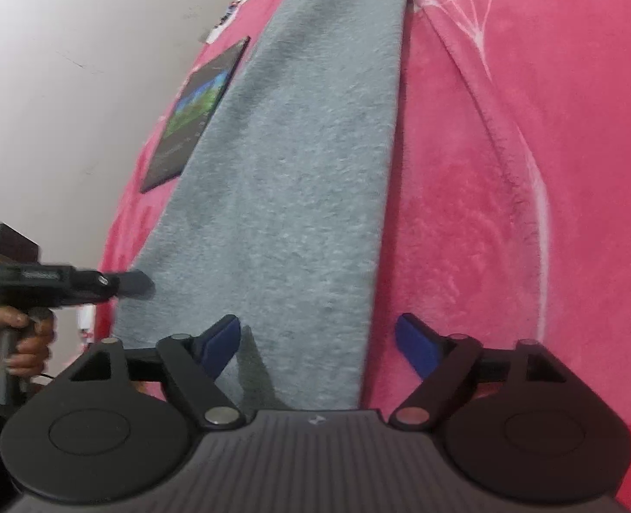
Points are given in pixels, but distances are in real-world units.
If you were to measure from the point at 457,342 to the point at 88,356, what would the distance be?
112mm

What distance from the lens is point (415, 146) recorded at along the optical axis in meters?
0.147

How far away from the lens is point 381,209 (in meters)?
0.140

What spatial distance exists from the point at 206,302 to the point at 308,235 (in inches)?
3.50

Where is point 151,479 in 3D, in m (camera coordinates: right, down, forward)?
(-0.027, 0.035, 0.037)

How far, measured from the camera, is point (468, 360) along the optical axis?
80 millimetres

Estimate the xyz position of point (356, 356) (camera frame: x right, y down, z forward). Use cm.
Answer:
(1.7, 4.2, 13.0)

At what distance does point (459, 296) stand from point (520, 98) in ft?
0.326

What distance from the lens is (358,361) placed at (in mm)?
129

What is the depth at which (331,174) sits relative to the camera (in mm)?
156

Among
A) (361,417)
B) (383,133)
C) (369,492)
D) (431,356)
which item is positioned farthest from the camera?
(383,133)

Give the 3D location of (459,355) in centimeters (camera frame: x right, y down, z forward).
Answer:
(4.2, 2.8, 8.3)

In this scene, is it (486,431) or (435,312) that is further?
(435,312)

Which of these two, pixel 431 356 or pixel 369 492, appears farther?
pixel 431 356

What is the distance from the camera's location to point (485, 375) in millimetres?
80

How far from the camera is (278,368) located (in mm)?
149

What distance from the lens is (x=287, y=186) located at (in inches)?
6.66

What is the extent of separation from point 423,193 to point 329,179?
0.046 meters

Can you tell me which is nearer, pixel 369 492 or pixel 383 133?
pixel 369 492

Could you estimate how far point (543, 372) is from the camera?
69 mm

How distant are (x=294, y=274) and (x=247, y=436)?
4.19 inches

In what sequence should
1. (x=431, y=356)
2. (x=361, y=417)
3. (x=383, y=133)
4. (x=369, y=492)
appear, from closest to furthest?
1. (x=369, y=492)
2. (x=361, y=417)
3. (x=431, y=356)
4. (x=383, y=133)

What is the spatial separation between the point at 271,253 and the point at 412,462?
5.14 inches
